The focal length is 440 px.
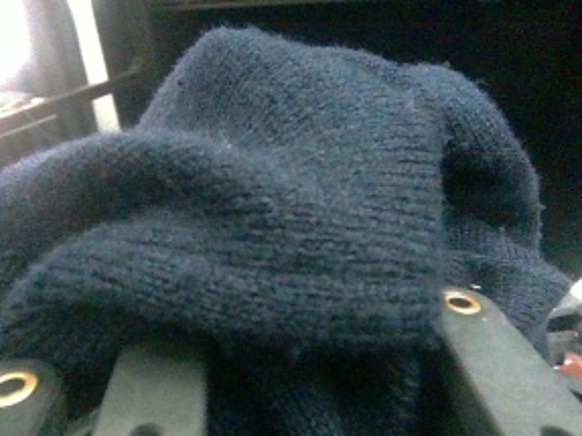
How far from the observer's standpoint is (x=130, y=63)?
4.582ft

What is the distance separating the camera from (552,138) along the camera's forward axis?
1.026 m

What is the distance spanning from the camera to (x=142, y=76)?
139.1cm

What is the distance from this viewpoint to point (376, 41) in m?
1.080

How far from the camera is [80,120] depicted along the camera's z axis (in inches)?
99.59

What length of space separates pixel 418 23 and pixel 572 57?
1.033 feet

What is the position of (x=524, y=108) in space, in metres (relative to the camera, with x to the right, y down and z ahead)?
(0.511, -0.242, 1.019)

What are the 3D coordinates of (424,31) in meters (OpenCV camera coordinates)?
(0.300, -0.422, 1.025)

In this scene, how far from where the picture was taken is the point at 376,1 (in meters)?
1.034

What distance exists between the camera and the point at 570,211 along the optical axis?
3.523 ft

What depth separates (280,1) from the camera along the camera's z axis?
1.120 m

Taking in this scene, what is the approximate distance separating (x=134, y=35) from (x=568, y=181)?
1.248m

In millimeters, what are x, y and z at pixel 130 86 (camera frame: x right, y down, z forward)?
(-533, -439, 1419)

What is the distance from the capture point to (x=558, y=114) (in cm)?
100.1
